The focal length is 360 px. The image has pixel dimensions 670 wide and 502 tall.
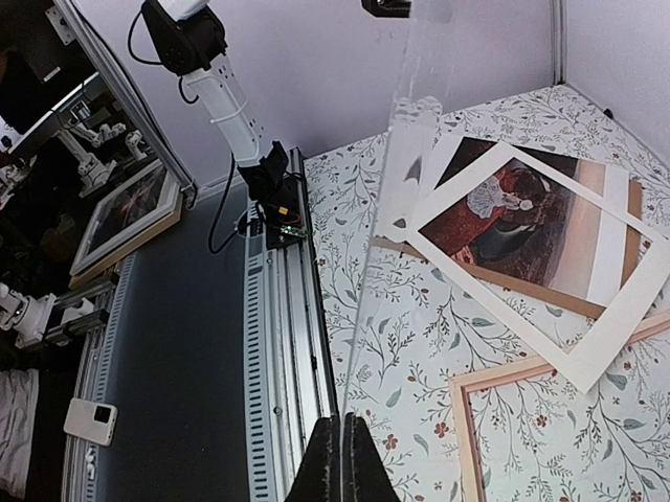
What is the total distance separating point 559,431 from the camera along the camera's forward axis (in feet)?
1.057

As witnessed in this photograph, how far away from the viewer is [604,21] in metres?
0.499

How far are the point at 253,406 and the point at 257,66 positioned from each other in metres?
0.648

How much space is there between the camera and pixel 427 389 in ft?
1.359

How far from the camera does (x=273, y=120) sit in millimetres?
779

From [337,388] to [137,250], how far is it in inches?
25.55

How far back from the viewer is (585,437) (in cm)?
30.4

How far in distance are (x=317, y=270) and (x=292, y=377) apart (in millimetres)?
185

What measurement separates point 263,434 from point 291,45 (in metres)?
0.711

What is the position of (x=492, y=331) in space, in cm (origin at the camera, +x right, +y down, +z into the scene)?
(20.5, 10.8, 43.3)

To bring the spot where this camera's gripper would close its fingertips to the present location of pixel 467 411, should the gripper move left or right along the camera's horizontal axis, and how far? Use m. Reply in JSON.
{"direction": "right", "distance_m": 0.153}

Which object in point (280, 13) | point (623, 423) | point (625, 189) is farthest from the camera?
point (280, 13)

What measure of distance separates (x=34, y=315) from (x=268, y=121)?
81.8 centimetres

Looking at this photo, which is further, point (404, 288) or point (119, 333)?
point (119, 333)

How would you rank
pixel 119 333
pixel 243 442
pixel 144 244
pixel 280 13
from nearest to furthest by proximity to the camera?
pixel 243 442 < pixel 280 13 < pixel 119 333 < pixel 144 244

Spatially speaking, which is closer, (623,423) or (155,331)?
(623,423)

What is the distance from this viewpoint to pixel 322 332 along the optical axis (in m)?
0.516

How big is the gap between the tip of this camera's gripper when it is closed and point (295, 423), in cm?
39.0

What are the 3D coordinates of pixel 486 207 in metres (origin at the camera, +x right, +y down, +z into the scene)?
(0.249, -0.069, 0.558)

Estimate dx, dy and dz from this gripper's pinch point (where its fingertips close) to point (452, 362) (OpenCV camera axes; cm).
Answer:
(14.7, 9.3, 33.2)

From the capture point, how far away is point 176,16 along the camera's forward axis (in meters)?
0.374

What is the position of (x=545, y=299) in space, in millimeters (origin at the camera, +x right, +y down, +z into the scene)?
(285, 69, 427)

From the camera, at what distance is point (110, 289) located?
756mm

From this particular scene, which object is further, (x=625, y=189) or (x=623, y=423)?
(x=625, y=189)

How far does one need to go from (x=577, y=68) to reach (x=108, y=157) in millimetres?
1592

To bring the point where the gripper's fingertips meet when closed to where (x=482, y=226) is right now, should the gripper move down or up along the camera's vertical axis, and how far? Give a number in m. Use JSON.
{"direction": "up", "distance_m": 0.088}

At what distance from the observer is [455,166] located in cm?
64.1
